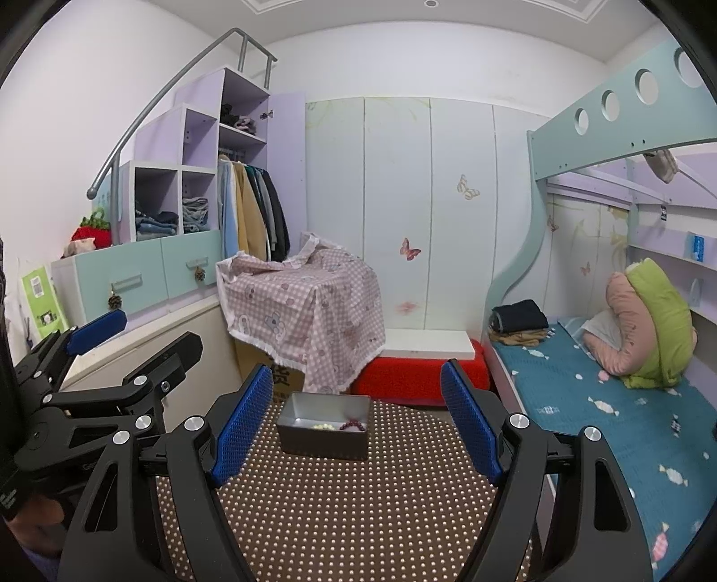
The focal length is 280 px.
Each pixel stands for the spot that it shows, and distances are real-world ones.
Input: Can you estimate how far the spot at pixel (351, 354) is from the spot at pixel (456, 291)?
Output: 0.79 m.
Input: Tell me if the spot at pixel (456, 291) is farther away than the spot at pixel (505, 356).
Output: Yes.
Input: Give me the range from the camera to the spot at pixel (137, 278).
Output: 0.75 m.
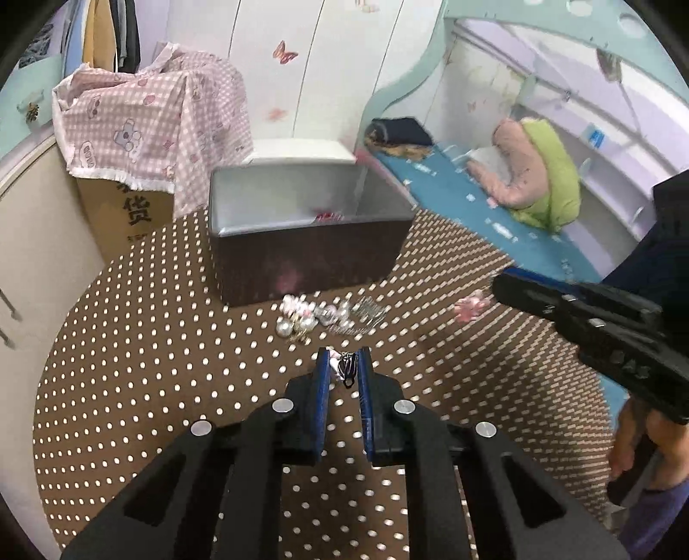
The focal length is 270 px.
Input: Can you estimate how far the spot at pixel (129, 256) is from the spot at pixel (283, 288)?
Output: 0.16 m.
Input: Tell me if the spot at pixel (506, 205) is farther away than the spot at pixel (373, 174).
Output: Yes.
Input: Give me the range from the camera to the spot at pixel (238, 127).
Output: 0.94 m.
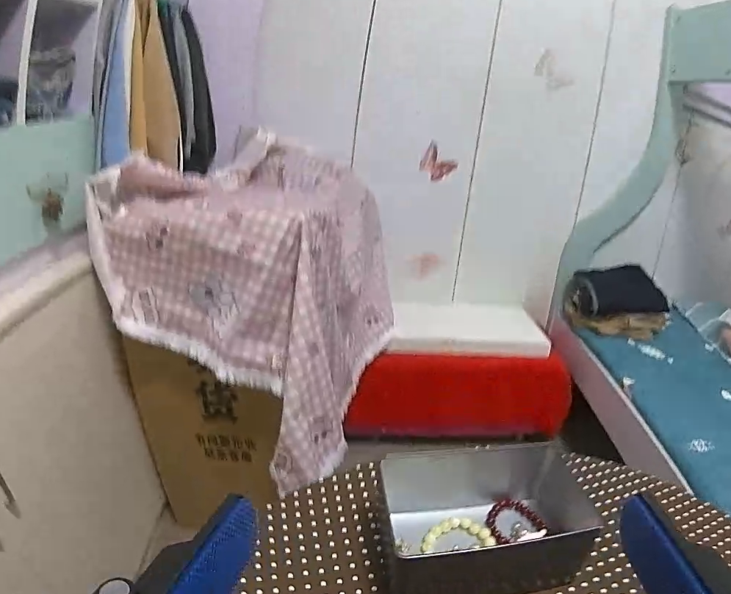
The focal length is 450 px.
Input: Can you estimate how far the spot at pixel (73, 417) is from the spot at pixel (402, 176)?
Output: 1.21 m.
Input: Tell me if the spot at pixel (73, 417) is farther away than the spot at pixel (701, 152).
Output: No.
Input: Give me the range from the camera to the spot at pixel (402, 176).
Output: 1.51 m.
